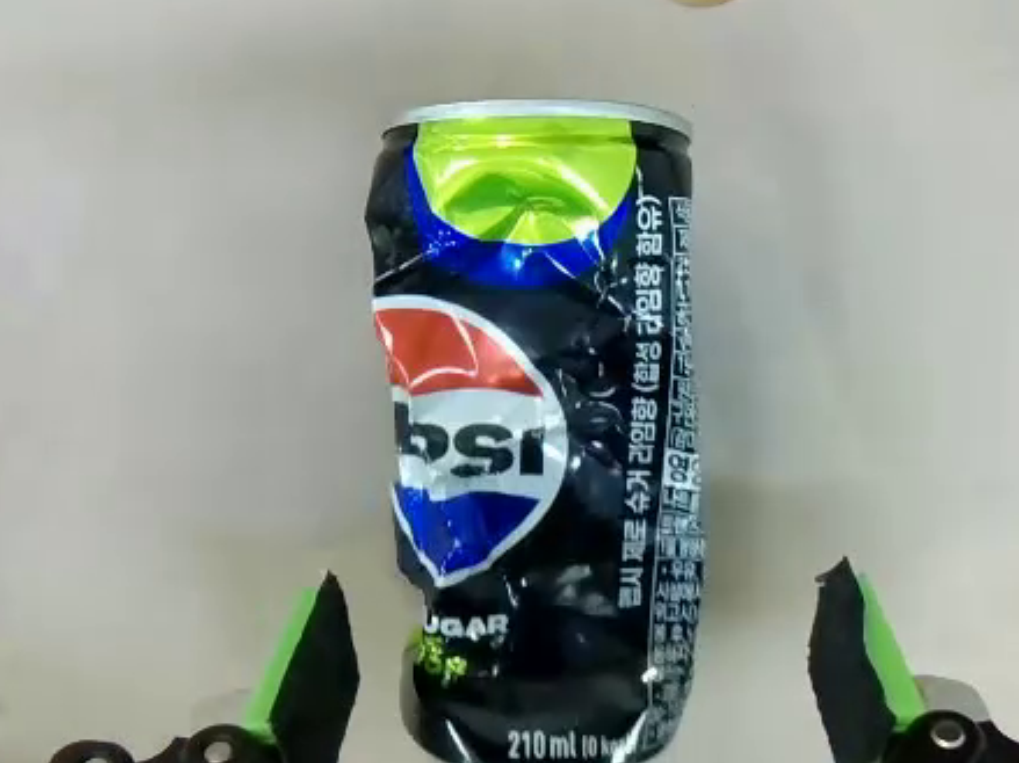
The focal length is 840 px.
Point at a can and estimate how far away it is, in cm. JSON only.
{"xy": [528, 223], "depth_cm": 11.3}
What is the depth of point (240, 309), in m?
0.159
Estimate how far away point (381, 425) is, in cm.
16.4
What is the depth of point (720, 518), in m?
0.171
